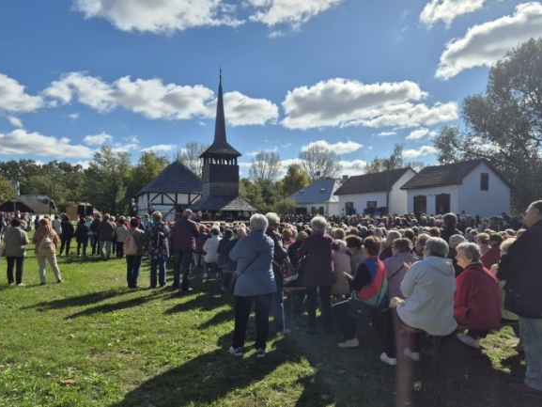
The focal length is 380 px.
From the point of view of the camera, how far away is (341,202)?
45.4m

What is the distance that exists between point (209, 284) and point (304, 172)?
200 feet

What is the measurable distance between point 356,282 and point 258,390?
6.08 ft

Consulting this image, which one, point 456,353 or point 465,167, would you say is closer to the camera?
point 456,353

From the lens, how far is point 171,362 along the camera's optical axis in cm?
521

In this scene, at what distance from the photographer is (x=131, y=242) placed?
31.2 feet

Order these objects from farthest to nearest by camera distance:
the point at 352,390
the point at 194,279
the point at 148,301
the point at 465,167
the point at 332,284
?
the point at 465,167 > the point at 194,279 > the point at 148,301 > the point at 332,284 > the point at 352,390

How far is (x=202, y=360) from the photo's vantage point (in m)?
5.25

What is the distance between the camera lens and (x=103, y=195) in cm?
6173

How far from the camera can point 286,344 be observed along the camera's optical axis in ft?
18.9

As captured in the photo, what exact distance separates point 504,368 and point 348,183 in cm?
4086

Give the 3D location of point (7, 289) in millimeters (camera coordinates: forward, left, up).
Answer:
(9773, 6661, -2160)

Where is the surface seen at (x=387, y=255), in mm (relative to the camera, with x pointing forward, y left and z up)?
(6953, -2152, -954)

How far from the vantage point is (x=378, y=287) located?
5.15m

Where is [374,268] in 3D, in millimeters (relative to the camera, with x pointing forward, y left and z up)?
(5148, -1412, -885)

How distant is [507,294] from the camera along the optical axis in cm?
420

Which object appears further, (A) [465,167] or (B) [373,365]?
(A) [465,167]

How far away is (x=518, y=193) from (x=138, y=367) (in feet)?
120

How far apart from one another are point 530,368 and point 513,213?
38.0 m

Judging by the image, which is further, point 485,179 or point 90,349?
point 485,179

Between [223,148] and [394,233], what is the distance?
110 ft

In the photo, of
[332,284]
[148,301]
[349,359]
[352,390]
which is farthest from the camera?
[148,301]

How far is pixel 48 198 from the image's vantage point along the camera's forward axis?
262 feet
